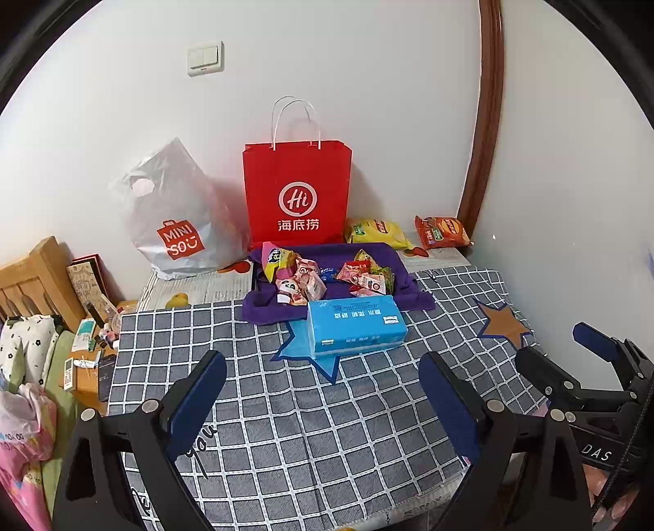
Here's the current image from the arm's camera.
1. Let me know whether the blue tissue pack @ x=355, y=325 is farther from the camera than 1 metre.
No.
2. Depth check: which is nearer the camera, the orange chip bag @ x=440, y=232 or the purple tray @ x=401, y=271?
The purple tray is nearer the lens.
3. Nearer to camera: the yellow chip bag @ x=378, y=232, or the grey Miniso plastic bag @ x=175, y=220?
The grey Miniso plastic bag is closer.
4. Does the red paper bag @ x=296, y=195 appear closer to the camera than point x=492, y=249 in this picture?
Yes.
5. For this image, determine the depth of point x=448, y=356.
The depth is 0.408 metres.
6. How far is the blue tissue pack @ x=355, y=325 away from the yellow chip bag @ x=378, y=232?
Roughly 0.352 metres.
